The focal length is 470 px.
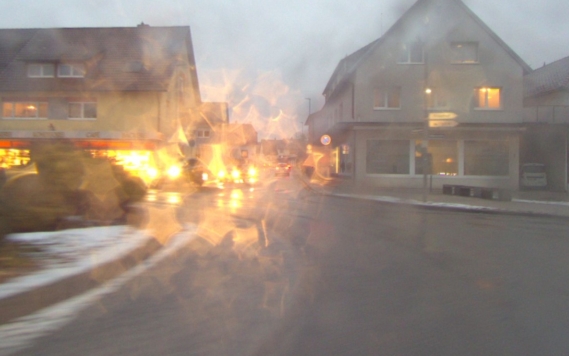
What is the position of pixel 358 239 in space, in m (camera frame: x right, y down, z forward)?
(1.33, 1.07, 8.80)

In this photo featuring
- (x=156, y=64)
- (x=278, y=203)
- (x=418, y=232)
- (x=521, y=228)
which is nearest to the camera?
(x=418, y=232)

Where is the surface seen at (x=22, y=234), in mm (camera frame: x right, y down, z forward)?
(-3537, 732, 6177)

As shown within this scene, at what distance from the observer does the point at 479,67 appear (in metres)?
30.3

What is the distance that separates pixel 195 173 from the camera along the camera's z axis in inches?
916

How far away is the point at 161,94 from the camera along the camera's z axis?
104 ft

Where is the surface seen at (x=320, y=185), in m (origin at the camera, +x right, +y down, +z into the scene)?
(2.11, 0.43, 28.05)

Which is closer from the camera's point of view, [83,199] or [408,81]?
[83,199]

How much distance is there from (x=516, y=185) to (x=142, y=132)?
78.3 ft

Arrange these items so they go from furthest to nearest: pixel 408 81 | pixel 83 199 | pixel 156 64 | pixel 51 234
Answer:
pixel 156 64
pixel 408 81
pixel 83 199
pixel 51 234

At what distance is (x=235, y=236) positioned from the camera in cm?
810

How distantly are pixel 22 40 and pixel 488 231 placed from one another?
122ft

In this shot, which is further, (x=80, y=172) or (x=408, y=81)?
(x=408, y=81)

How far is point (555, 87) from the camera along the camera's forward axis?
3153 centimetres

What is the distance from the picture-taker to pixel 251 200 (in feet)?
54.7

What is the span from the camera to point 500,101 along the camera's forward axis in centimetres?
3036

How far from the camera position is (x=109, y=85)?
30967 mm

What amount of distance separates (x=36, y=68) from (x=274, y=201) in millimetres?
24787

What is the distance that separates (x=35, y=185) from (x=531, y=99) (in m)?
35.3

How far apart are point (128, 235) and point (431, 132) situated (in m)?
13.3

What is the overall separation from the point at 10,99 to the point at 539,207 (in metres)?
32.3

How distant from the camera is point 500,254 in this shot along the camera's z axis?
310 inches

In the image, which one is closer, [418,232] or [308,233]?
[308,233]
